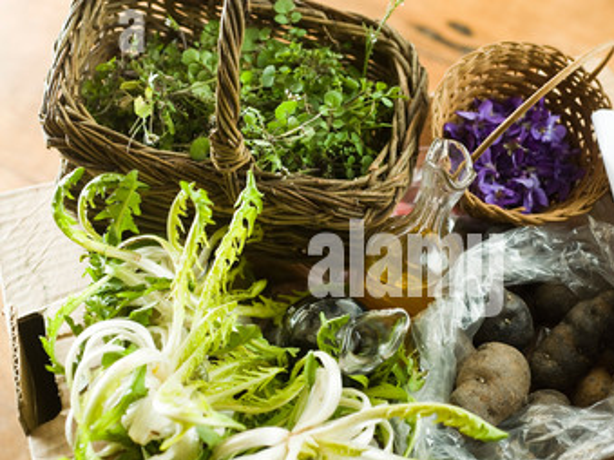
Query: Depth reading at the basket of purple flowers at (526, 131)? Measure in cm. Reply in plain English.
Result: 107.8 cm.
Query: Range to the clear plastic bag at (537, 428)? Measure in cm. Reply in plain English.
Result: 91.7 cm.
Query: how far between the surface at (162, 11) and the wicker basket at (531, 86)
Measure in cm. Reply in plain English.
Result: They're about 29.6 cm apart.
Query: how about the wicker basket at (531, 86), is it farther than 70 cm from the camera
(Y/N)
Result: Y.
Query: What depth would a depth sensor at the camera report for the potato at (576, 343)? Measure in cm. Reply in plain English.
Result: 96.4 cm or so.
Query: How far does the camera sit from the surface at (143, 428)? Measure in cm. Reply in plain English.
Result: 82.7 cm or so.
